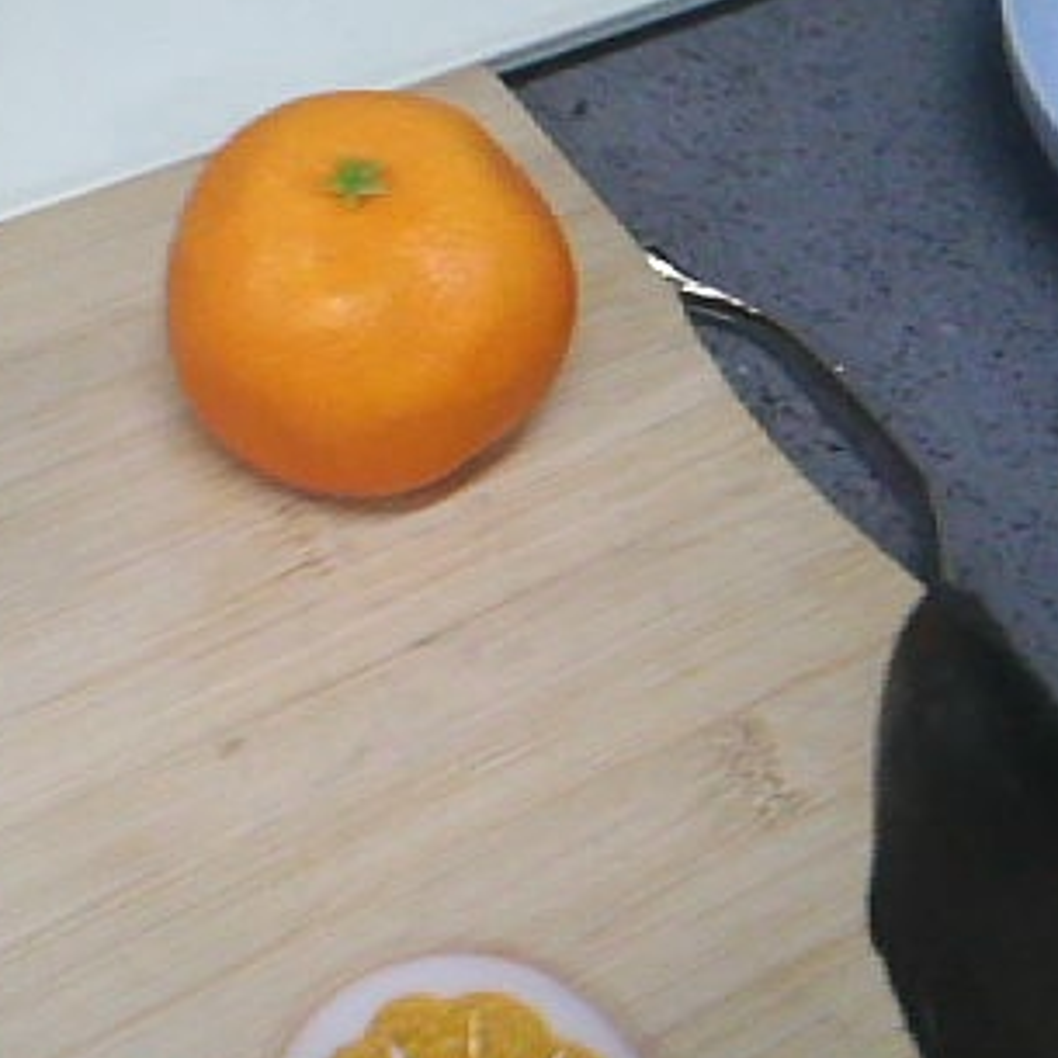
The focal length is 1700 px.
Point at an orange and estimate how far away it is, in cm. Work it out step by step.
Pixel: (372, 268)
Edges: (168, 294), (574, 294)
Apparent size = 574 - 168 = 406 px
True size ≈ 7.1 cm
Depth = focal length * true size / apparent size = 1700 * 7.1 / 406 = 29.7 cm
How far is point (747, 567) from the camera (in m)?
0.306
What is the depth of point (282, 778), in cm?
28.1
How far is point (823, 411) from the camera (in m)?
0.347
